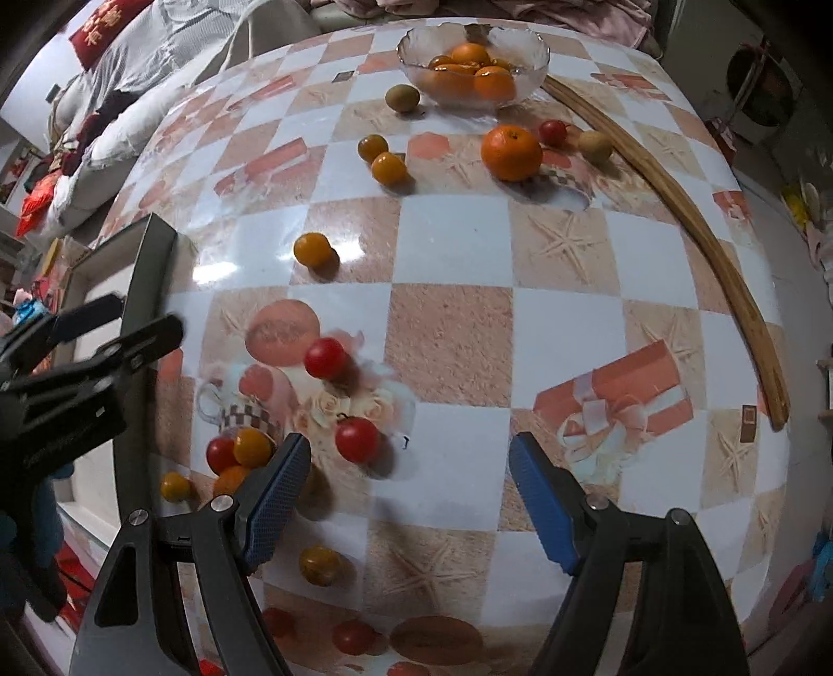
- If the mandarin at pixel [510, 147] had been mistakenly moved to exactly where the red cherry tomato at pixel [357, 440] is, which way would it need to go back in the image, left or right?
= right
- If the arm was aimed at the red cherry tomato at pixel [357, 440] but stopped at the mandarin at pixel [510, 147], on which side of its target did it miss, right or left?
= right
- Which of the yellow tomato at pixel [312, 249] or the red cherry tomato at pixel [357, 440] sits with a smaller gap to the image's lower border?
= the red cherry tomato
